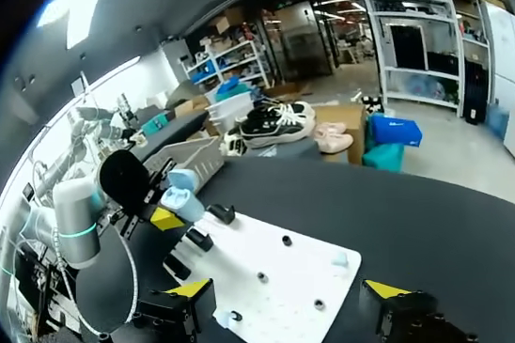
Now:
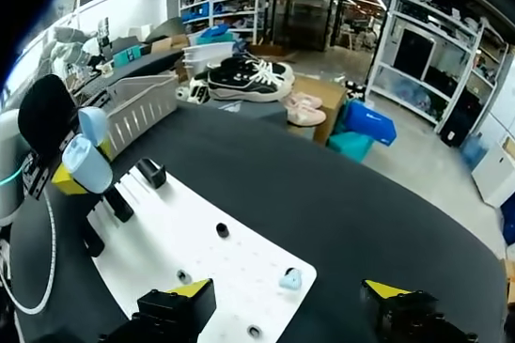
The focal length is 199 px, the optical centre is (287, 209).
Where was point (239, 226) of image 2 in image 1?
[298, 236]
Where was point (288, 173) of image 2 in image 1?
[327, 191]
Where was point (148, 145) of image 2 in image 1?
[210, 195]
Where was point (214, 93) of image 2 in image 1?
[250, 143]
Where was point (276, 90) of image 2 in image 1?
[303, 127]
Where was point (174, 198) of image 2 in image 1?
[244, 228]
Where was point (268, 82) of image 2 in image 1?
[293, 122]
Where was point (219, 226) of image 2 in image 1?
[284, 237]
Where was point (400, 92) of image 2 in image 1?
[414, 89]
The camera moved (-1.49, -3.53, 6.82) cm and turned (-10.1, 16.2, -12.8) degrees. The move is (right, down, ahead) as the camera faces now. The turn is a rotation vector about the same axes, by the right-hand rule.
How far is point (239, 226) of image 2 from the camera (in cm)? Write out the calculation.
In image 1: (298, 236)
Lens distortion: small
With the camera's turn undone = (298, 236) rotated by (10.1, -16.2, 12.8) degrees = (239, 196)
Shift in y = 196 − 226 = -30 px
Pixels from centre = 196 − 209 = -13 px
Depth = (focal length × move down − pixels from centre × move ahead) / shift = (199 × (-3.53) − (-13) × 6.82) / (-30) = (-702.47 − (-88.66)) / (-30) = -613.81 / (-30) = 20.5 cm
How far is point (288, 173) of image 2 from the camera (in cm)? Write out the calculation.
In image 1: (327, 191)
Lens distortion: small
With the camera's turn undone = (327, 191) rotated by (10.1, -16.2, 12.8) degrees = (278, 159)
Shift in y = 159 − 173 = -14 px
Pixels from centre = 159 − 209 = -50 px
Depth = (focal length × move down − pixels from centre × move ahead) / shift = (199 × (-3.53) − (-50) × 6.82) / (-14) = (-702.47 − (-341)) / (-14) = -361.47 / (-14) = 25.8 cm
